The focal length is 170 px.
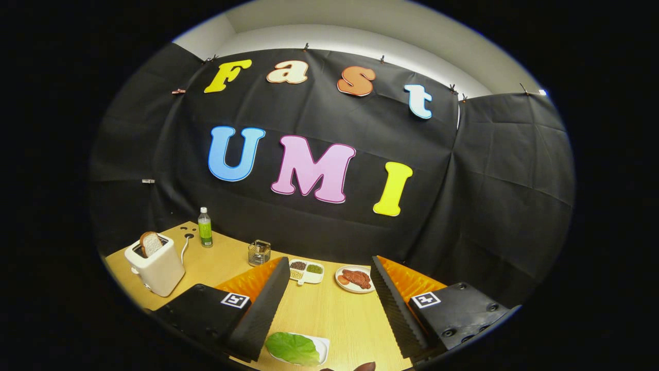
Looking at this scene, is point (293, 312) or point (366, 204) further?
point (366, 204)

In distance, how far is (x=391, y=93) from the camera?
2.305 feet

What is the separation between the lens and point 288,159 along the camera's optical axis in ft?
2.37

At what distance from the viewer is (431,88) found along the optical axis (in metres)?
0.70

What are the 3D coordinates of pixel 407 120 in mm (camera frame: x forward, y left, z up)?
(726, -370, 418)

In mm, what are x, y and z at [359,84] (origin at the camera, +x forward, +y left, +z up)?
(690, -129, 629)

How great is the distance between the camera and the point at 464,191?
67.3cm

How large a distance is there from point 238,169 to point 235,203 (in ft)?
0.63

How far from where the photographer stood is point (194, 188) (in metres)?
0.71

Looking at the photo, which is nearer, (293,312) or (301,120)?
(293,312)

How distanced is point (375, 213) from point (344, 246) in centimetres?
24.3

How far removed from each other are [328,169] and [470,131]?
836mm

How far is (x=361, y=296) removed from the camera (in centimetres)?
49.0

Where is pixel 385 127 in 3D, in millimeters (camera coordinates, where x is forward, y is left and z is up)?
(728, -244, 358)

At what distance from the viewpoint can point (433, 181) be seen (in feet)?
2.55

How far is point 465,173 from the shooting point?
2.224 ft

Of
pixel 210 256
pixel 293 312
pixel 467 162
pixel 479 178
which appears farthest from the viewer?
pixel 467 162

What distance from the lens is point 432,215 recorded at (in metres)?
0.79

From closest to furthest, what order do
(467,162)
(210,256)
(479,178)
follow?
(210,256) < (479,178) < (467,162)

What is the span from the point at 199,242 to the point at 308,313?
59.3 centimetres

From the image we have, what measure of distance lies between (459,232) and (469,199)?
0.633 feet

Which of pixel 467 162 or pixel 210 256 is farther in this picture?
pixel 467 162

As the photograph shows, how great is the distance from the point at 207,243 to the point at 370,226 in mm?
773
